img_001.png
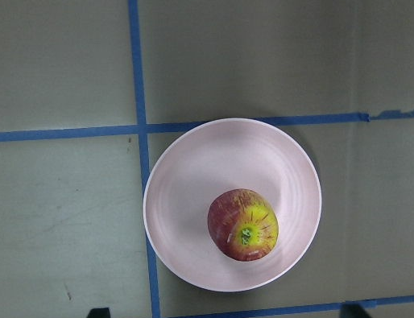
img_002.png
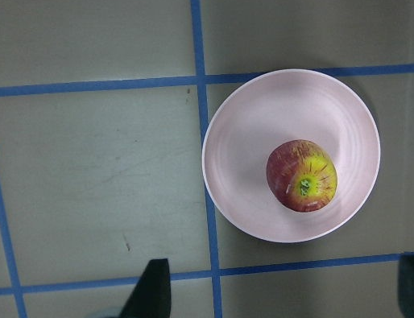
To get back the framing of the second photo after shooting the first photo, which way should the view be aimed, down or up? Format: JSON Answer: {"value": "down"}
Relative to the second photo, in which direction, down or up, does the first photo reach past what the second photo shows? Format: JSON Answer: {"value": "up"}
